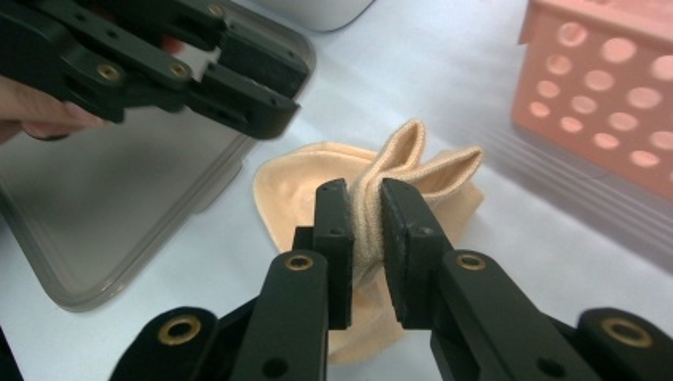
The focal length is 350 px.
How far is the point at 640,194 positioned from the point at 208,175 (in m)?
0.232

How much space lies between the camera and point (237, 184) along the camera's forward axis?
0.708 feet

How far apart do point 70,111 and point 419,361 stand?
180 millimetres

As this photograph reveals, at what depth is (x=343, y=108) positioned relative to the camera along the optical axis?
21.8cm

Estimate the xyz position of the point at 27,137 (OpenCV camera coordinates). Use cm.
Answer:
(-25.4, -4.5, 28.2)

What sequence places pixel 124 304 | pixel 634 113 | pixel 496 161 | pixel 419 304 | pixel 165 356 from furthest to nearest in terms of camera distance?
pixel 124 304 → pixel 496 161 → pixel 634 113 → pixel 419 304 → pixel 165 356

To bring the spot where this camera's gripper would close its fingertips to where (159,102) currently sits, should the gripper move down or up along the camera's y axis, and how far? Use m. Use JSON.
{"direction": "up", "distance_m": 0.041}

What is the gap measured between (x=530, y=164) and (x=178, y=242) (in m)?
0.204

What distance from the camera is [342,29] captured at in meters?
0.245

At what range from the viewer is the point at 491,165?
0.181 metres

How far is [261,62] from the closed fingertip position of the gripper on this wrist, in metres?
0.087

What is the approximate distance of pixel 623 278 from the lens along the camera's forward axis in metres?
0.147

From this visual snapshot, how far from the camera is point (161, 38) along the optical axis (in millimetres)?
153

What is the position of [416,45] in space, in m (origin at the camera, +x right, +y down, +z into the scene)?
(0.053, -0.095, 0.224)

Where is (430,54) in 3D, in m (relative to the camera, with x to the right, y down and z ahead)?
(0.061, -0.087, 0.218)

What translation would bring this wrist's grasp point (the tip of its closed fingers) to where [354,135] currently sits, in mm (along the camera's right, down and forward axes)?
(3, -42, 96)

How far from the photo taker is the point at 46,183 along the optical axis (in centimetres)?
25.5

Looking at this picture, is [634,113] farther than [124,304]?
No

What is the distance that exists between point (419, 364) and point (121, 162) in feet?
0.766

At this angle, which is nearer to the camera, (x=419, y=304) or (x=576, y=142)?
(x=419, y=304)

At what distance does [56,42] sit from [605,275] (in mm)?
225

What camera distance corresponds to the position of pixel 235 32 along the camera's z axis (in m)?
0.144

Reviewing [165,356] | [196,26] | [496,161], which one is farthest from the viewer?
[496,161]

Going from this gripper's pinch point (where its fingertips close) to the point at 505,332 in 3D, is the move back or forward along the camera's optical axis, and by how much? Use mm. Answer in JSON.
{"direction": "back", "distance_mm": 61}

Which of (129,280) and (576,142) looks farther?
(129,280)

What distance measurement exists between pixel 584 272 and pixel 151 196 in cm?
24.6

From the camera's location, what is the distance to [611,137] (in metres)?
0.144
